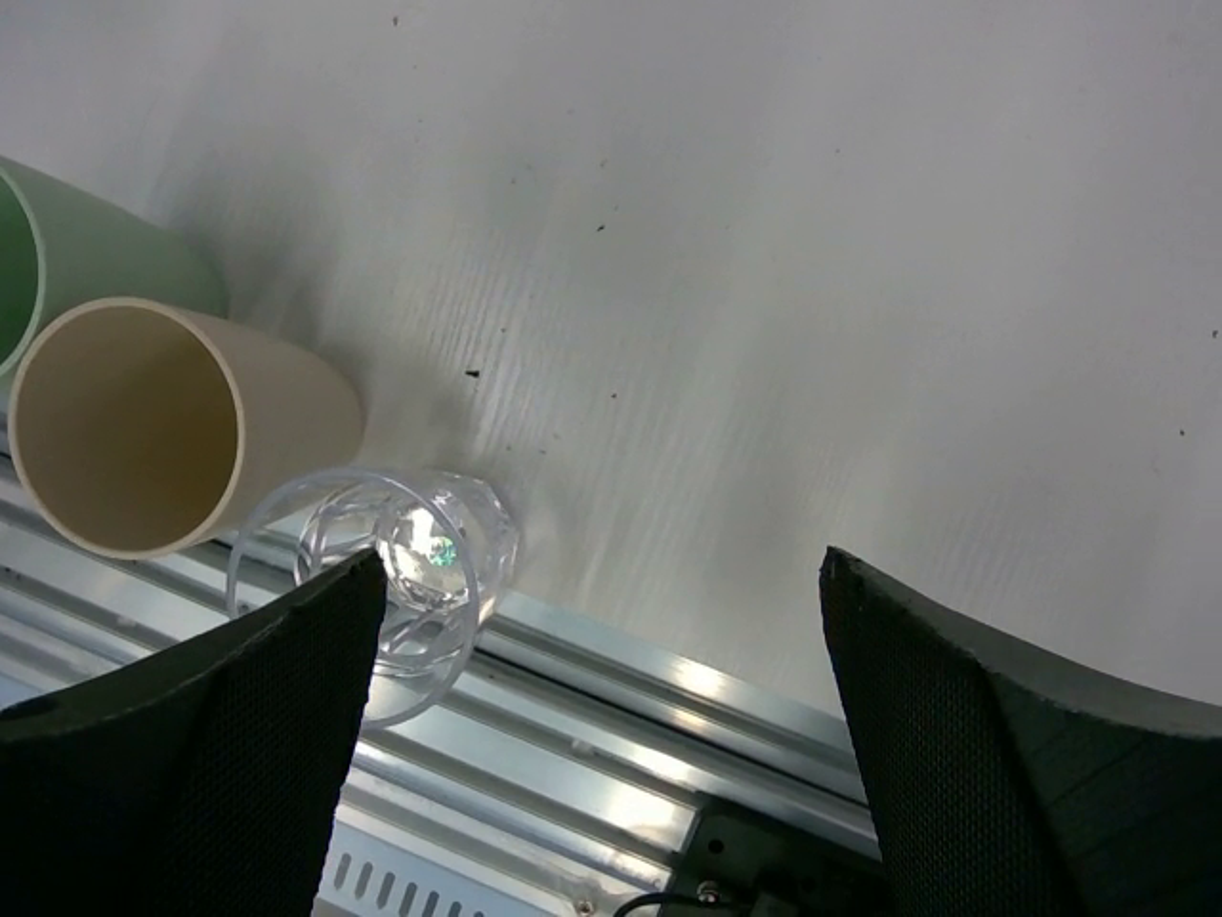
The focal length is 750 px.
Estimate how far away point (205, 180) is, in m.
0.318
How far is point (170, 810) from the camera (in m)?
0.076
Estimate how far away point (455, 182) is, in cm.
30.5
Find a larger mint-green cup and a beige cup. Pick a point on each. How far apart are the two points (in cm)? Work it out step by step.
Larger mint-green cup: at (73, 249), depth: about 22.9 cm
Beige cup: at (159, 419), depth: about 27.0 cm
Gap in the image plane: about 5.1 cm
Depth gap = 27.0 - 22.9 = 4.1 cm
Straight-line distance = sqrt(gap in the image plane^2 + depth gap^2) = sqrt(5.1^2 + 4.1^2) = 6.5 cm
